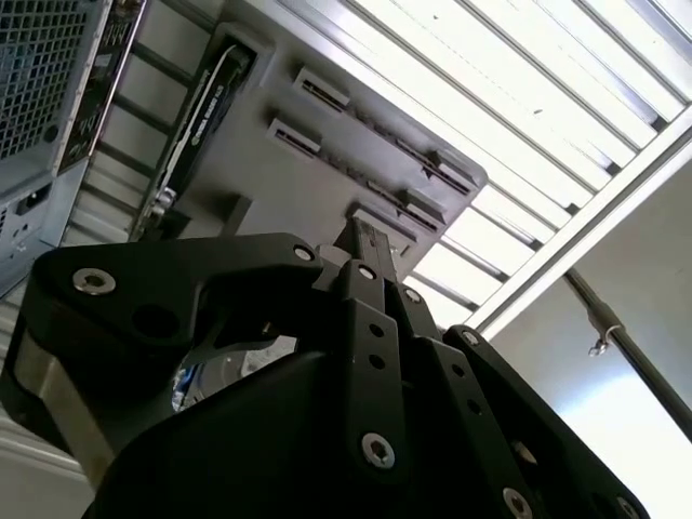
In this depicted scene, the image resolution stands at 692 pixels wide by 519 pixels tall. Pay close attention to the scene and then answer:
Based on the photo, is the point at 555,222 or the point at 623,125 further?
the point at 555,222

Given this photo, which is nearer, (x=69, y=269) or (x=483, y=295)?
(x=69, y=269)

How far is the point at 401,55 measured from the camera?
11.07 inches

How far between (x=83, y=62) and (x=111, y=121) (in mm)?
81

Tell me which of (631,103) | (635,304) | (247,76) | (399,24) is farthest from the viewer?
(635,304)

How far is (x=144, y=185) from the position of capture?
0.333 metres

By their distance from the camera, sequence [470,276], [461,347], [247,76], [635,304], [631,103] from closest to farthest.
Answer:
1. [461,347]
2. [247,76]
3. [631,103]
4. [470,276]
5. [635,304]

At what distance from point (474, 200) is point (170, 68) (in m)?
0.240

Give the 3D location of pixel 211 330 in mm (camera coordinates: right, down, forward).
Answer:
(-29, 16, 92)

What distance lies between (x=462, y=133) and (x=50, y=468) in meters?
0.623

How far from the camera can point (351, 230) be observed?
0.497 feet

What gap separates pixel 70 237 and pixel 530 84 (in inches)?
14.88

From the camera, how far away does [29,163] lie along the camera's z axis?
0.770ft

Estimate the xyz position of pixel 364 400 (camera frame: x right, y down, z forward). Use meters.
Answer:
(0.003, 0.023, 0.069)

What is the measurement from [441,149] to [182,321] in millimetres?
271

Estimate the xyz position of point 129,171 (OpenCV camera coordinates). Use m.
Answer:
(-0.166, -0.067, 0.326)

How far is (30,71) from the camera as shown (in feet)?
0.638

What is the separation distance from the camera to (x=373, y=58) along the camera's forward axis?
28.2cm

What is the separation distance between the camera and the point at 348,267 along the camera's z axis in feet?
0.395

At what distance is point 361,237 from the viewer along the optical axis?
0.484 ft

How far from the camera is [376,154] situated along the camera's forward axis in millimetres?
308

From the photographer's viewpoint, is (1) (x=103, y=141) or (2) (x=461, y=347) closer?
(2) (x=461, y=347)

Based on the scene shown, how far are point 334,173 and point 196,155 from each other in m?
0.109
